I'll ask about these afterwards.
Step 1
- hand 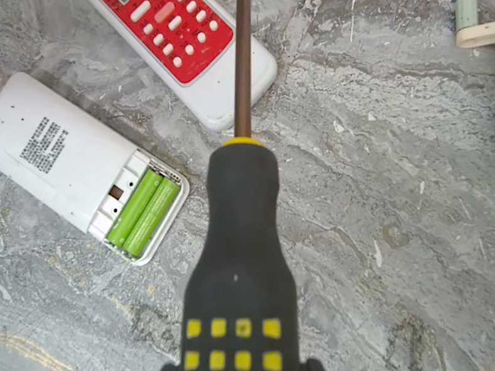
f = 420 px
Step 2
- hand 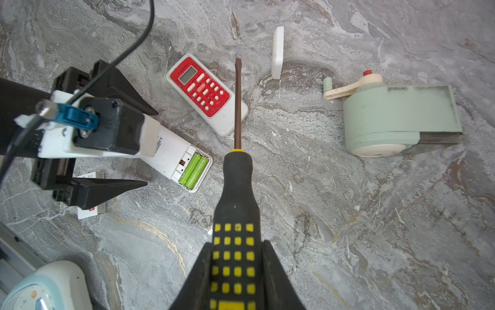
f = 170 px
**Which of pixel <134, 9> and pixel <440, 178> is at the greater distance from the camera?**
Out of pixel <134, 9> and pixel <440, 178>, the one further from the camera is pixel <134, 9>.

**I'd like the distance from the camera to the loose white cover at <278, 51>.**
The camera sees the loose white cover at <278, 51> at a depth of 22.2 cm.

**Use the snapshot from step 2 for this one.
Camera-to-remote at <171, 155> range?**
The remote at <171, 155> has a depth from the camera of 23.5 cm.

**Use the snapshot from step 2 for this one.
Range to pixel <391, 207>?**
The picture puts pixel <391, 207> at a depth of 20.4 cm.

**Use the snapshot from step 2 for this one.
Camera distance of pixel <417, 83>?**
The picture puts pixel <417, 83> at a depth of 22.6 cm.

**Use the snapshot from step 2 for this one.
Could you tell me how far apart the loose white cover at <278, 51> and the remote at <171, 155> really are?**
A straight line from the loose white cover at <278, 51> to the remote at <171, 155> would be 18.9 cm long.

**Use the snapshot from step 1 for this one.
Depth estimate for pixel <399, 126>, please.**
In camera coordinates, pixel <399, 126> has a depth of 23.9 cm.

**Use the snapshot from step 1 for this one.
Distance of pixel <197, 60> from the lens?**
Seen from the camera, pixel <197, 60> lies at a depth of 23.8 cm.

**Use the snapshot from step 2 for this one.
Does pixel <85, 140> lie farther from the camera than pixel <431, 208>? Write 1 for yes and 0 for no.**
0

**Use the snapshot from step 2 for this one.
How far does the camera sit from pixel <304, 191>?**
The distance between the lens and pixel <304, 191> is 22.0 cm.

